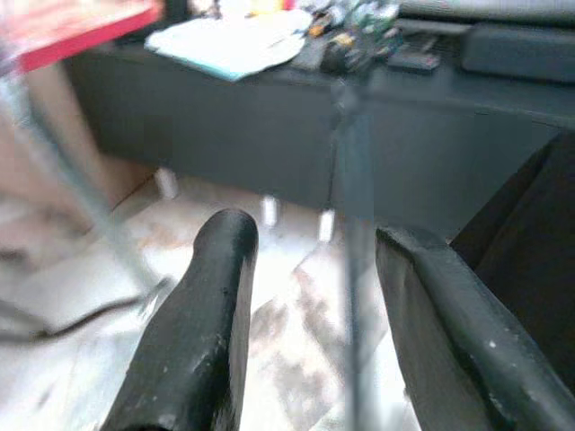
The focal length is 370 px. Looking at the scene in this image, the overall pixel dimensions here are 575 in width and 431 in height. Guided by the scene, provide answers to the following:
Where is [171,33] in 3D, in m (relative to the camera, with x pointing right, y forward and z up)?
(-0.291, 0.878, 0.435)

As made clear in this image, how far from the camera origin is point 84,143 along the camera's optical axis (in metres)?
1.034

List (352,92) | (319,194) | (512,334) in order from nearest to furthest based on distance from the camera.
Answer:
(512,334), (352,92), (319,194)

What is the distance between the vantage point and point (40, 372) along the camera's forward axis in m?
0.830

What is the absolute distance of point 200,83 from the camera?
841 mm

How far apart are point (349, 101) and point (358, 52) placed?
4.09 inches

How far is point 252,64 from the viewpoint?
0.754m

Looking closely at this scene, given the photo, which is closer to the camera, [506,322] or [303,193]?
[506,322]

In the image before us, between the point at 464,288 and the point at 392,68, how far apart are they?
817 millimetres

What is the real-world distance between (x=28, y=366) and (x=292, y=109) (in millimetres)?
833

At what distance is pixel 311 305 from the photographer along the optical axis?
0.978 m

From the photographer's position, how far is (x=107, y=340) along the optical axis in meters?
0.884

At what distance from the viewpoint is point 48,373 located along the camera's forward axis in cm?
82.9

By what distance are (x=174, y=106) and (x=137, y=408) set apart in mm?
923

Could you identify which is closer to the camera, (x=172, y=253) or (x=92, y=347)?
(x=92, y=347)

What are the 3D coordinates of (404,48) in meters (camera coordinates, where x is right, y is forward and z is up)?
(0.268, 0.881, 0.398)

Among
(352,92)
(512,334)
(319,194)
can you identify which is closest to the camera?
(512,334)

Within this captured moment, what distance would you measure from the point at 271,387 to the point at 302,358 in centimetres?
9.7

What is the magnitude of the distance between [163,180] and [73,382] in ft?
2.178

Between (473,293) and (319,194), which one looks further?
(319,194)

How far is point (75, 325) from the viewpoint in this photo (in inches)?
31.00

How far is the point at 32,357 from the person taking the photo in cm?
85.2

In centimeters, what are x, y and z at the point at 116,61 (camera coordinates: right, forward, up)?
(-43.3, 90.1, 37.8)
